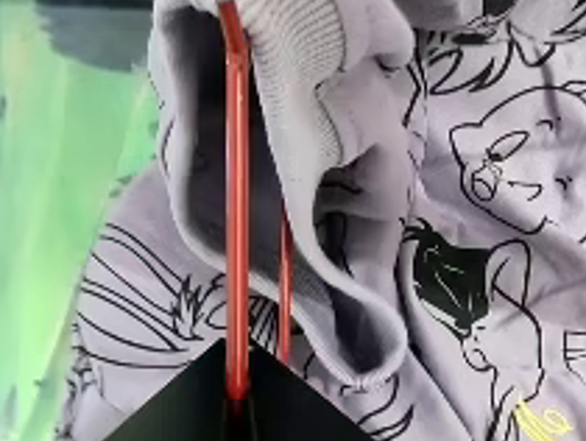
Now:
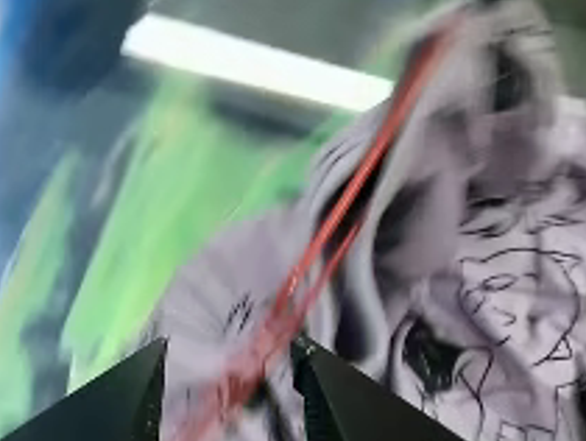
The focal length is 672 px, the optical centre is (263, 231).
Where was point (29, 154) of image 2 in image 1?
out of view
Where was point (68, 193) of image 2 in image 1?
out of view
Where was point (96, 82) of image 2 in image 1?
out of view
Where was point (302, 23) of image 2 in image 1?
out of view
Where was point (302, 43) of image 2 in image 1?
out of view
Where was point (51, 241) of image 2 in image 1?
out of view
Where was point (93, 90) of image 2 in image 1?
out of view
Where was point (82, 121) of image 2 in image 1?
out of view
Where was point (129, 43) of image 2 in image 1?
out of view
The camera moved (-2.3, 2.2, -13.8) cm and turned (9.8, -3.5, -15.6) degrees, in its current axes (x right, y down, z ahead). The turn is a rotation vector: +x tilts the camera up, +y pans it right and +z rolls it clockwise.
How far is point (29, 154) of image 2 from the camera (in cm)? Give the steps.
In image 1: out of view, so can't triangulate
Estimated depth ≈ 60.1 cm
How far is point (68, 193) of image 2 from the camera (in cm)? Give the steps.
In image 1: out of view, so can't triangulate
Estimated depth ≈ 57.7 cm
